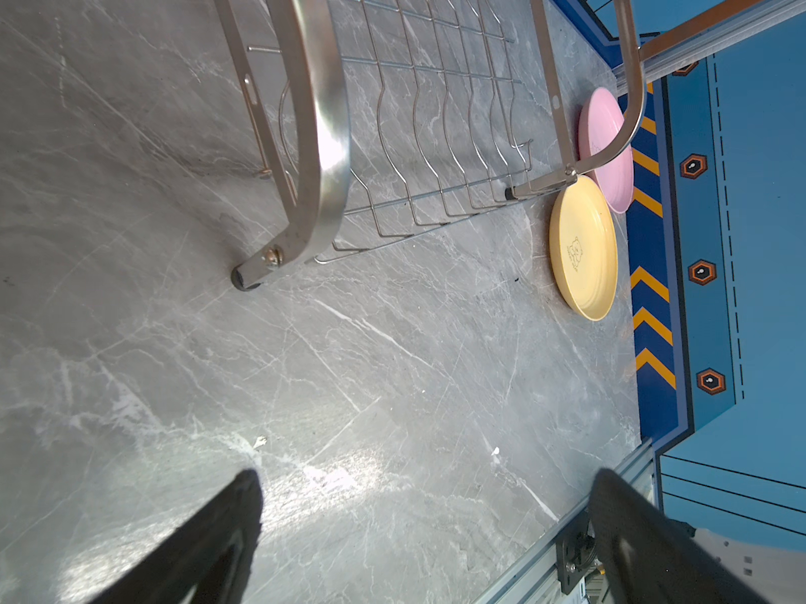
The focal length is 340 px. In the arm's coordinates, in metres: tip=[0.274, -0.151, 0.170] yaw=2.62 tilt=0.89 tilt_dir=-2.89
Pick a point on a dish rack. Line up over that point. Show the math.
Dish rack: at (365, 194)
Spot straight below the gripper: (254, 406)
Offset right in the image: about 0.074 m
Offset up in the image: about 0.148 m
Image right, in the arm's axes = (cos(yaw), sin(yaw)) = (cos(2.62), sin(2.62)) = (-0.867, 0.498)
Image up, in the arm's axes = (-sin(yaw), cos(yaw)) = (-0.498, -0.867)
Move = offset right * image right + offset up * image up = 0.074 * (-0.867, 0.498) + 0.148 * (-0.498, -0.867) = (-0.138, -0.091) m
Target = tip + move = (0.274, -0.151) + (-0.138, -0.091) = (0.136, -0.242) m
Length of the move = sqrt((-0.138)^2 + (-0.091)^2) = 0.165 m
Lined up already (within 0.02 m)? 0.165 >= 0.02, so no
